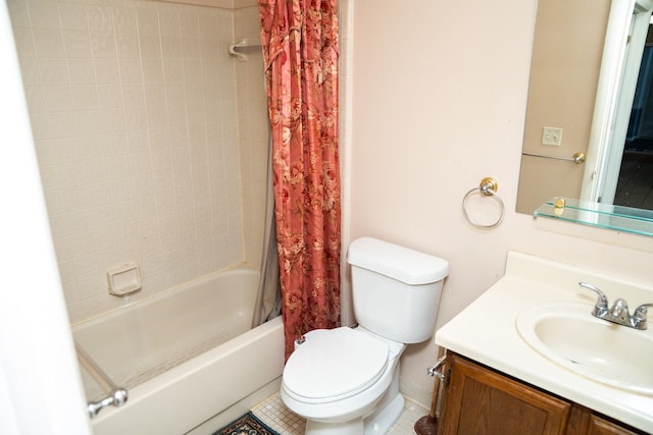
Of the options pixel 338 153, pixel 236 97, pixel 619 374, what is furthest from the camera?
pixel 236 97

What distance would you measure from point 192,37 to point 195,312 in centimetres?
151

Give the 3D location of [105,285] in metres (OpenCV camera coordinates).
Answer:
(-1.09, 0.34, 2.22)

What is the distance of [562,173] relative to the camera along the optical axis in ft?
5.09

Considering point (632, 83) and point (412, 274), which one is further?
point (412, 274)

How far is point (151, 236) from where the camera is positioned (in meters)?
2.37

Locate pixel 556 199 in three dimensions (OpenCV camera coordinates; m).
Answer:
(0.81, -0.06, 1.57)

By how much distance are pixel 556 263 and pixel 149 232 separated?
6.24 feet

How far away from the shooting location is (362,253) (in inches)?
76.2

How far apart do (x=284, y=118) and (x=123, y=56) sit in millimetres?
883

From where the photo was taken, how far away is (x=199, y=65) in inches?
94.3

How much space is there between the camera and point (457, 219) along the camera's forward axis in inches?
72.1

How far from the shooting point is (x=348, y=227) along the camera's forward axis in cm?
224

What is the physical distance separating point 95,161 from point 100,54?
478 mm

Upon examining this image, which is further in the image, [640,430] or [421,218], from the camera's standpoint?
[421,218]

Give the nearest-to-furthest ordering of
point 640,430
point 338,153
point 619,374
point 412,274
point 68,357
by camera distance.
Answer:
point 68,357 → point 640,430 → point 619,374 → point 412,274 → point 338,153

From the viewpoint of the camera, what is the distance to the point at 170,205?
2.42m

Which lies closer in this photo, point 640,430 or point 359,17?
point 640,430

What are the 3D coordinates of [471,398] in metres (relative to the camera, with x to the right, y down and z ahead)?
(0.43, 0.53, 1.32)

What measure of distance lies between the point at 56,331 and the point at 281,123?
4.83 feet

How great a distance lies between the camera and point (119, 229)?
2.23 metres

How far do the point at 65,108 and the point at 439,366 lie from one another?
1.84 meters

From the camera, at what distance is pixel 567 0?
1429mm
